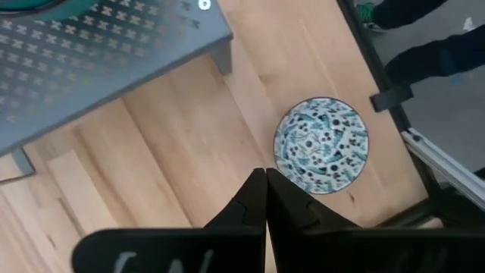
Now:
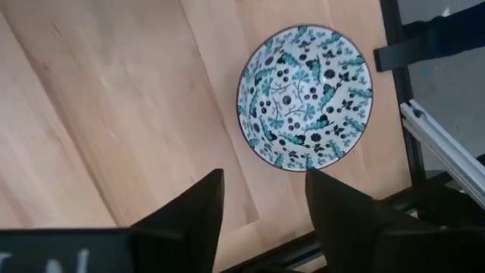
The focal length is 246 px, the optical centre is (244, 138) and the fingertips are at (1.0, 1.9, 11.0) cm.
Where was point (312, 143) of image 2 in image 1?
[332, 172]
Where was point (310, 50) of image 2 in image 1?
[318, 109]
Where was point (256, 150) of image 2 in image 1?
[292, 182]
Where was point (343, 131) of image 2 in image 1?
[352, 161]
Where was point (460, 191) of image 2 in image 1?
[465, 198]
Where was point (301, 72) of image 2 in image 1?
[315, 123]
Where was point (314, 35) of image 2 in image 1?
[318, 102]
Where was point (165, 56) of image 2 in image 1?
[223, 127]
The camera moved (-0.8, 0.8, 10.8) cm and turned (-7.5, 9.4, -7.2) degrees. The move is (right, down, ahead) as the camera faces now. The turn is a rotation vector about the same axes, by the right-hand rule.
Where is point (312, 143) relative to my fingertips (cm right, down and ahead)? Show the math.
In image 1: (332, 172)
Lens distortion: small
With the camera's turn undone = (332, 172) rotated by (7.5, -9.4, 7.2) degrees = (285, 147)
Disparity in x = 285 - 312 = -27 px
Pixels from centre = 285 - 244 = 41 px
Depth = (focal length * move right - pixels from centre * move ahead) / disparity = (246 * (-0.8) - 41 * 10.8) / (-27) = (-196.8 - 442.8) / (-27) = -639.6 / (-27) = 23.7 cm
Right of the camera = (x - centre x) * depth / focal length = (312 - 244) * 23.7 / 246 = 6.6 cm
Down from the camera = (y - centre y) * depth / focal length = (143 - 138) * 23.7 / 246 = 0.5 cm
Offset = (right, down, depth) - fingertips = (6.6, 0.5, 23.7) - (1.0, 1.9, 11.0) = (5.6, -1.4, 12.7) cm
Between the fingers? no
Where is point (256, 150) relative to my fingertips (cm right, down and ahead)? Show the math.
In image 1: (292, 182)
Lens distortion: small
With the camera's turn undone = (292, 182) rotated by (7.5, -9.4, 7.2) degrees = (247, 152)
Disparity in x = 247 - 256 = -9 px, too small to triangulate
Depth by eye: about 20.0 cm
Right of the camera = (x - centre x) * depth / focal length = (256 - 244) * 20.0 / 246 = 1.0 cm
Down from the camera = (y - centre y) * depth / focal length = (150 - 138) * 20.0 / 246 = 1.0 cm
Offset = (right, down, depth) - fingertips = (1.0, 1.0, 20.0) - (1.0, 1.9, 11.0) = (0.0, -0.9, 9.0) cm
Between the fingers? no
